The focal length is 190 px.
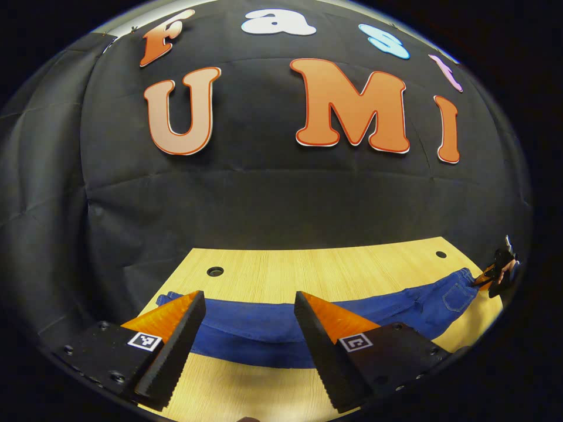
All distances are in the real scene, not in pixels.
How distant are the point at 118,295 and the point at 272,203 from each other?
822 mm

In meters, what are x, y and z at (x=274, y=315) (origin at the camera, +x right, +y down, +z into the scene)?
(-0.006, 0.276, 0.379)

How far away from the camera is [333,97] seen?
0.41m

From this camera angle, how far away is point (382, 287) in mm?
468

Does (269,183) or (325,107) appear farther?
(269,183)

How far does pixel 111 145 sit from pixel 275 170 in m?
0.58

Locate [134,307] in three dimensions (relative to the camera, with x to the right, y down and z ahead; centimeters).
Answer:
(-67.1, 52.4, 56.4)

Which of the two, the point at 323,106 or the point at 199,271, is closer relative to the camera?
the point at 323,106

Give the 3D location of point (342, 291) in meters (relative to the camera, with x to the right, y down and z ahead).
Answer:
(0.183, 0.257, 0.474)

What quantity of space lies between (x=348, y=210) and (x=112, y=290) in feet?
3.37

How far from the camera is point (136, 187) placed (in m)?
0.50

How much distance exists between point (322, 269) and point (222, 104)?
25.44 inches

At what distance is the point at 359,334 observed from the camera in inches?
2.85

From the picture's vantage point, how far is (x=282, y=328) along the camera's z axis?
33.5 cm

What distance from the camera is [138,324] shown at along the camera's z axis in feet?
0.22

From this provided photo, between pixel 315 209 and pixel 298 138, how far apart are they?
258 mm

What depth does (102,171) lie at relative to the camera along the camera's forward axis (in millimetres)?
421

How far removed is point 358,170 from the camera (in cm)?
51.7

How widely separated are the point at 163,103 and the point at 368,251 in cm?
93.2

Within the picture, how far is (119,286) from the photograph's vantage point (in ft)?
1.73
